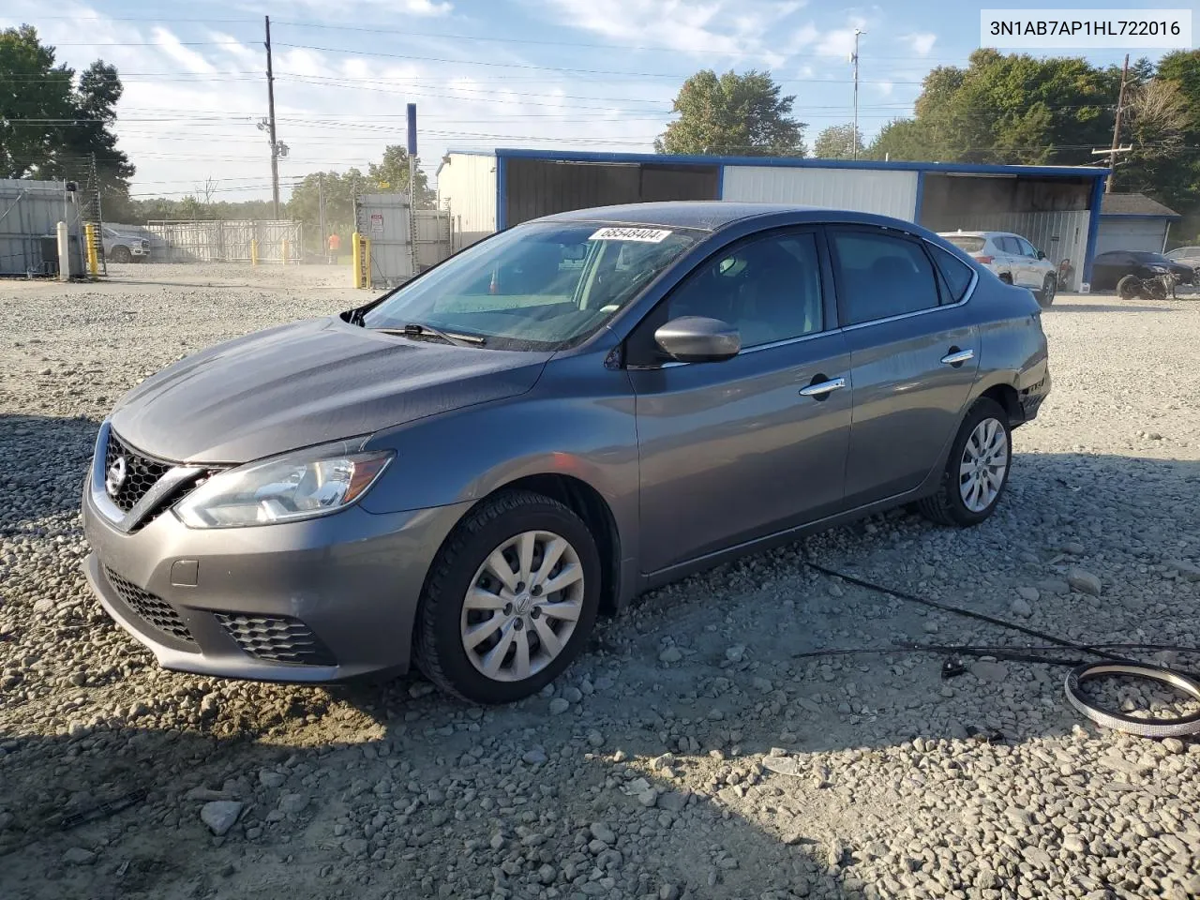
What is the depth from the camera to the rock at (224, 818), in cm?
270.5
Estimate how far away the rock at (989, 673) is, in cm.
368.8
